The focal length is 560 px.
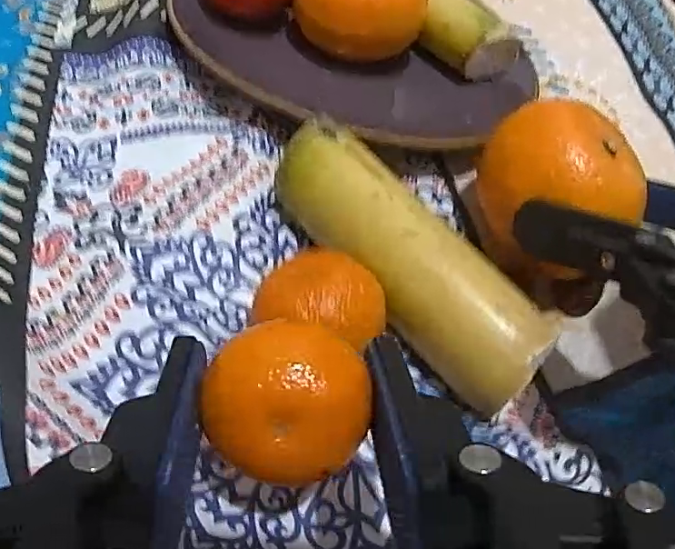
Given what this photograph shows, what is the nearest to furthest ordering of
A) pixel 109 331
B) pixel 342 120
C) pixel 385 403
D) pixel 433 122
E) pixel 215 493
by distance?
1. pixel 385 403
2. pixel 215 493
3. pixel 109 331
4. pixel 342 120
5. pixel 433 122

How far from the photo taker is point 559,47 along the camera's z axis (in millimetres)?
308

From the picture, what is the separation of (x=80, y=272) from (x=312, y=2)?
0.16m

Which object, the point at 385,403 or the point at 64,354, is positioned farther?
the point at 64,354

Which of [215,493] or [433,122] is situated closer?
[215,493]

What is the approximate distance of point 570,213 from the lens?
0.16 metres

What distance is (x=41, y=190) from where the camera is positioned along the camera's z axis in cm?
18.3

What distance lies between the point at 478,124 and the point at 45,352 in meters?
0.21

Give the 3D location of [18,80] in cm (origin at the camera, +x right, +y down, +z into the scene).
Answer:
(-14.0, -8.3, 20.6)

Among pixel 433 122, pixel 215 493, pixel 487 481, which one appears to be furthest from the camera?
pixel 433 122

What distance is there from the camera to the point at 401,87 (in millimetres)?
260

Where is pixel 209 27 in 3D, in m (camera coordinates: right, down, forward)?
(-0.058, -0.114, 0.236)

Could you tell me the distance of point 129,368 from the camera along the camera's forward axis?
152 mm

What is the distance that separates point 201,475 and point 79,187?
117 mm

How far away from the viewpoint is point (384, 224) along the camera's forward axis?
0.553ft

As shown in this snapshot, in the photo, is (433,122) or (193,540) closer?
(193,540)

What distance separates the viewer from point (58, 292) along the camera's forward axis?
0.529 feet

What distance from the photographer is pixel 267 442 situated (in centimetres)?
10.1

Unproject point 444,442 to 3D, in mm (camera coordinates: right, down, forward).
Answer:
(18, 28, 88)

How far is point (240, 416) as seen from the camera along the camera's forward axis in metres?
0.10

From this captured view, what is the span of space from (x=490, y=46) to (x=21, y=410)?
0.25m

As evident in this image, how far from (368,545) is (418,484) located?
0.07 m

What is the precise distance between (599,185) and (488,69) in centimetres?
12.3
